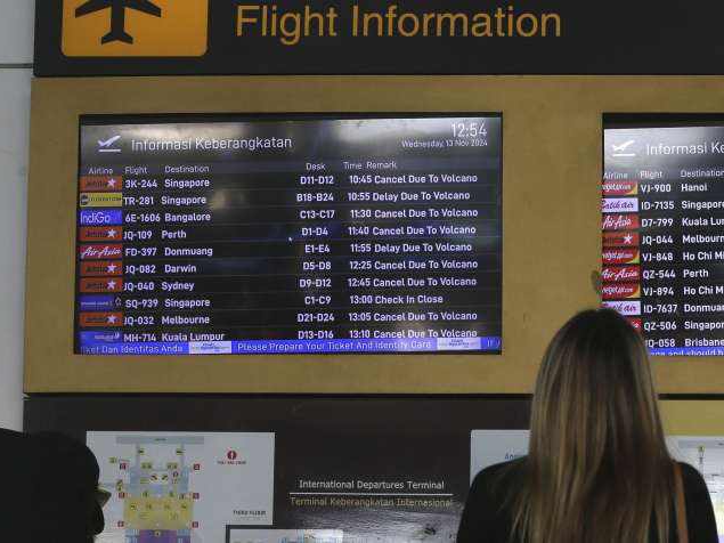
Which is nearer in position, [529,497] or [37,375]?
[529,497]

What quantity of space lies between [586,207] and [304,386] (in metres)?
1.09

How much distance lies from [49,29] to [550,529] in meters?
3.67

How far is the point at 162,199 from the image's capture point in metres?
7.32

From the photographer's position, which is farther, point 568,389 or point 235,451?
point 235,451

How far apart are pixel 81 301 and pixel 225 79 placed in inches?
35.1

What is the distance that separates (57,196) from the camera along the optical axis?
7372mm

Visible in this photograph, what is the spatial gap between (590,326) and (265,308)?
9.04 feet

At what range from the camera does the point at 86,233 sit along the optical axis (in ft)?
24.2

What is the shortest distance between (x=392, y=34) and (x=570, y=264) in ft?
3.24

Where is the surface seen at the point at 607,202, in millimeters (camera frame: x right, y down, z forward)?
(805, -227, 7185)

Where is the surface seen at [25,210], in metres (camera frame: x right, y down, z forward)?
(-1.17, -0.21, 7.57)

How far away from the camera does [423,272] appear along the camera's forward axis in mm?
7146

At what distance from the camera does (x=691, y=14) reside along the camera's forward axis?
7.23 metres

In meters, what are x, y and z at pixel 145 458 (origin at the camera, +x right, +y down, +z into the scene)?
(-0.72, 0.62, 7.25)

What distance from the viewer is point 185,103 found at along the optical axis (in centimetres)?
737

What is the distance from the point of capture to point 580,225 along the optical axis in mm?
7118

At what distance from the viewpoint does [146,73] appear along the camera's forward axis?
7.42 metres

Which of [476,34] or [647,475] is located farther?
[476,34]

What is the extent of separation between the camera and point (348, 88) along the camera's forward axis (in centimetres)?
730

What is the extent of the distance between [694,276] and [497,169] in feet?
2.40
